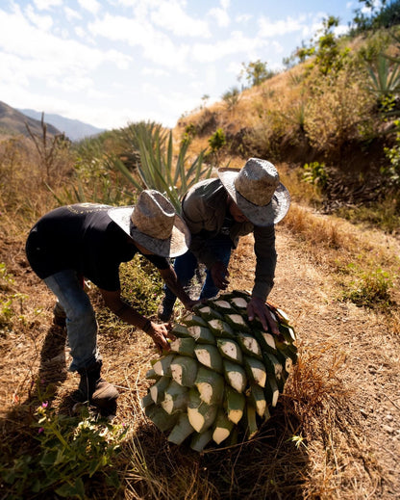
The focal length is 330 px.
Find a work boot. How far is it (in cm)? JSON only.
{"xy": [96, 387], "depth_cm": 157.7}
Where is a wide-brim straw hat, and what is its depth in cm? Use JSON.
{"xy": [154, 224], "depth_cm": 134.6}
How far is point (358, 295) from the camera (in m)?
2.268
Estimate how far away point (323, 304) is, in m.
2.230
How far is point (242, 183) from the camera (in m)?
1.509
